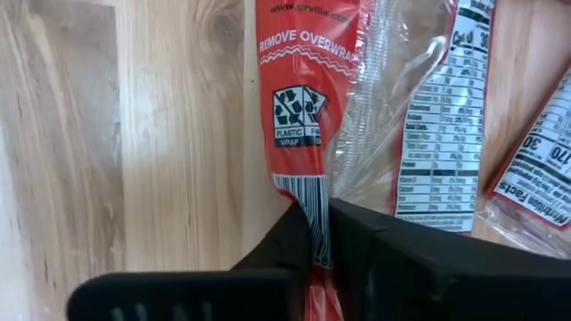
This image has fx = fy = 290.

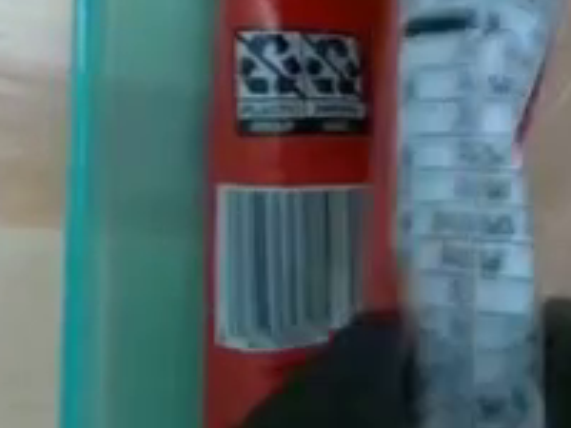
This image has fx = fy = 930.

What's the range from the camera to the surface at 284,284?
0.148 meters

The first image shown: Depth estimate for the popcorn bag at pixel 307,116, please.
0.087 meters

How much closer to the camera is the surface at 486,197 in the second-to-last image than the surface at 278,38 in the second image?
0.026 meters

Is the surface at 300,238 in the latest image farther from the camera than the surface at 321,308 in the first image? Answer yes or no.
yes

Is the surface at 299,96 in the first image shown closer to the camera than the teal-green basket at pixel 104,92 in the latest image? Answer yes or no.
yes

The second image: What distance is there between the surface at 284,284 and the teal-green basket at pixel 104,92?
0.053 meters

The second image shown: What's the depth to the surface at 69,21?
0.171 meters

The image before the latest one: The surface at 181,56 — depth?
0.094 meters

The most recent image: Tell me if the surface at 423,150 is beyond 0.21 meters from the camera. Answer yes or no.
no

